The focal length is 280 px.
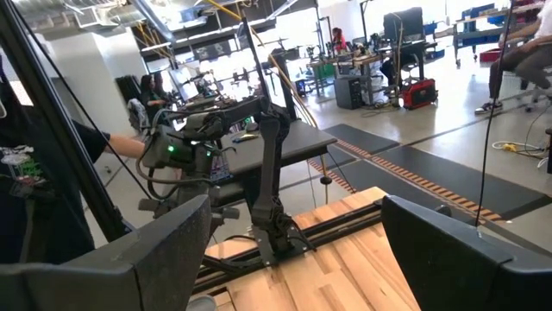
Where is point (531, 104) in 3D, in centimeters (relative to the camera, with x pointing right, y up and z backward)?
(323.6, 66.0, -347.9)

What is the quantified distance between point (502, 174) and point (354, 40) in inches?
139.82

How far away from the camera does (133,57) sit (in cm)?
487.5

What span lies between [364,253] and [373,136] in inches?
130.90

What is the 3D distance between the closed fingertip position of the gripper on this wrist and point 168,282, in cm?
5.4

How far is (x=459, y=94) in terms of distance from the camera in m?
4.484

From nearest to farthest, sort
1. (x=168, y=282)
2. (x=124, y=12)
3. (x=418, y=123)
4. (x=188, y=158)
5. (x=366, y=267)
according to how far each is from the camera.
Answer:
(x=168, y=282) < (x=188, y=158) < (x=366, y=267) < (x=418, y=123) < (x=124, y=12)

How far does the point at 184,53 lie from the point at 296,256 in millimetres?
4933

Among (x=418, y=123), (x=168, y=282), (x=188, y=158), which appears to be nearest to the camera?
(x=168, y=282)

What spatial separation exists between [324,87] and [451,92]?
7.372ft

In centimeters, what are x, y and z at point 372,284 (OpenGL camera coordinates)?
(22.1, -28.5, -62.5)

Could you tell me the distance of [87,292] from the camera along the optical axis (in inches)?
1.84

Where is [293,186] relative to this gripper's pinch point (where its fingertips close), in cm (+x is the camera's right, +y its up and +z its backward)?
(20.0, -28.3, -286.3)

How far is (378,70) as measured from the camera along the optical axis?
5144mm

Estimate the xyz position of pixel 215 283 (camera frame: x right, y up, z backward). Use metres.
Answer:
(-0.155, -0.333, -0.736)

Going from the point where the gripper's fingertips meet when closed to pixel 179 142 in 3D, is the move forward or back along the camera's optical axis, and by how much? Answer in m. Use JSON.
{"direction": "forward", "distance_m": 0.391}

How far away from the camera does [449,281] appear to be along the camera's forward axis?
0.237ft

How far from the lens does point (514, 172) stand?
2.320 meters

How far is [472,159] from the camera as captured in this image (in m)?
2.661

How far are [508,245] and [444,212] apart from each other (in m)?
0.788

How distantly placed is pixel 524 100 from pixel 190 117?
4.727 metres

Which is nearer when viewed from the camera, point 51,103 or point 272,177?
point 51,103

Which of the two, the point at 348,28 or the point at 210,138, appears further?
the point at 348,28

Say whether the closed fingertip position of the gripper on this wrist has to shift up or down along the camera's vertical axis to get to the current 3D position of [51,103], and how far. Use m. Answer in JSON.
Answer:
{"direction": "up", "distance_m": 0.123}

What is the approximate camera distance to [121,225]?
0.628m

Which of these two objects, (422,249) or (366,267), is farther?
(366,267)

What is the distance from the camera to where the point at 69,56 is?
4663mm
